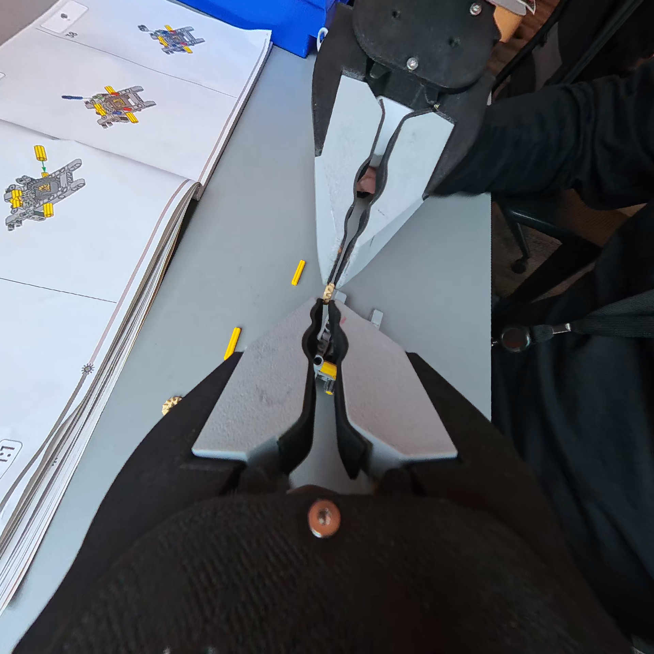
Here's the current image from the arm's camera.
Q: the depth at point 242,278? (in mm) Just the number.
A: 208
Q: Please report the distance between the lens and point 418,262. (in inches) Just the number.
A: 10.2
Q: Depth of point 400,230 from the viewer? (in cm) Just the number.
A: 26.8
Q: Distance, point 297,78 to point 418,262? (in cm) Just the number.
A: 27.3
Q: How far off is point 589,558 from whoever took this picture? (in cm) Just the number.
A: 23.2
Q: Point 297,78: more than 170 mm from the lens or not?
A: Yes.
